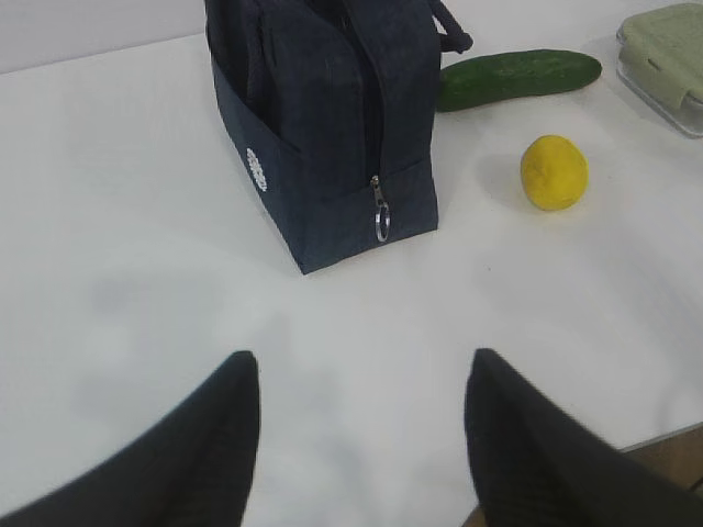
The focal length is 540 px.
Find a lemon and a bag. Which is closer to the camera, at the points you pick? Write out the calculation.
Lemon: pixel (555, 171), depth: about 42.6 cm
Bag: pixel (320, 122), depth: about 30.5 cm
Comparison: 30.5 < 42.6
Closer: bag
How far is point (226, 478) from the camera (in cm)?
9.5
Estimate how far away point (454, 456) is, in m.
0.326
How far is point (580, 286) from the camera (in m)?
0.399
